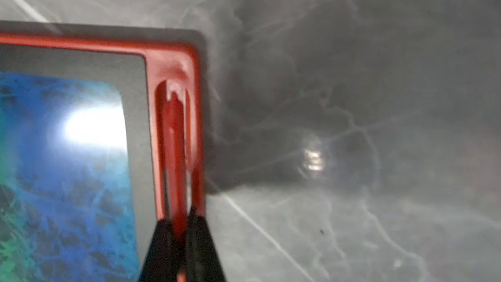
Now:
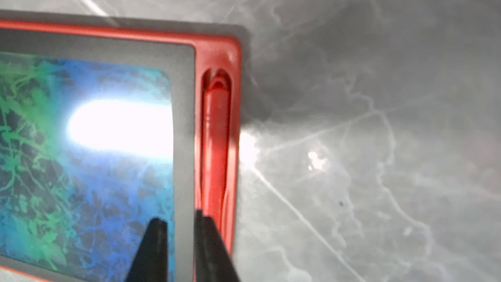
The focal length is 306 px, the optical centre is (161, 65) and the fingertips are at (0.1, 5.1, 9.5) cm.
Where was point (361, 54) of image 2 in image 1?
[338, 62]
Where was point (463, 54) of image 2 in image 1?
[457, 60]
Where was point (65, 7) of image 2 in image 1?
[1, 13]
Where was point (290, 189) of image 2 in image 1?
[263, 216]
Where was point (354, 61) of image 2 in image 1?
[330, 70]
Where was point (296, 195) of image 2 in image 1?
[271, 222]
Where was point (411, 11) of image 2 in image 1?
[395, 9]
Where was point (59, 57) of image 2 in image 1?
out of view
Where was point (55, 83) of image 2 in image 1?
out of view
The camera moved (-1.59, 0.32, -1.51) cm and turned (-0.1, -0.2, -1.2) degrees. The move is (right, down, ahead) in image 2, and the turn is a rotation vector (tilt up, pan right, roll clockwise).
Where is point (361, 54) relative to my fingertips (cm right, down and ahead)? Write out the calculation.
In image 1: (338, 62)
Lens distortion: small
Without the rotation = (338, 62) rotated by (0.1, 0.2, 1.2) degrees = (339, 65)
Shift in x = 339 − 361 = -22 px
Pixels from centre = 339 − 161 = 178 px
Depth = (focal length × move right − pixels from centre × move ahead) / shift = (306 × (-1.59) − 178 × (-1.51)) / (-22) = (-486.54 − (-268.78)) / (-22) = -217.76 / (-22) = 9.9 cm
Right of the camera = (x − centre x) × depth / focal length = (361 − 161) × 9.9 / 306 = 6.5 cm
Down from the camera = (y − centre y) × depth / focal length = (54 − 65) × 9.9 / 306 = -0.4 cm
Offset = (right, down, depth) − fingertips = (6.5, -0.4, 9.9) − (0.1, 5.1, 9.5) = (6.4, -5.5, 0.4) cm
If I closed now, would that point be between the fingertips? no
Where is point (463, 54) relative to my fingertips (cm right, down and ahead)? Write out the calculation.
In image 1: (457, 60)
Lens distortion: small
Without the rotation = (457, 60) rotated by (0.1, 0.2, 1.2) degrees = (459, 66)
Shift in y = 66 − 54 = 12 px
Pixels from centre = 66 − 65 = 1 px
Depth = (focal length × move down − pixels from centre × move ahead) / shift = (306 × 0.32 − 1 × (-1.51)) / 12 = (97.92 − (-1.51)) / 12 = 99.43 / 12 = 8.3 cm
Right of the camera = (x − centre x) × depth / focal length = (463 − 161) × 8.3 / 306 = 8.2 cm
Down from the camera = (y − centre y) × depth / focal length = (54 − 65) × 8.3 / 306 = -0.3 cm
Offset = (right, down, depth) − fingertips = (8.2, -0.3, 8.3) − (0.1, 5.1, 9.5) = (8.1, -5.4, -1.2) cm
If I closed now, would that point be between the fingertips? no
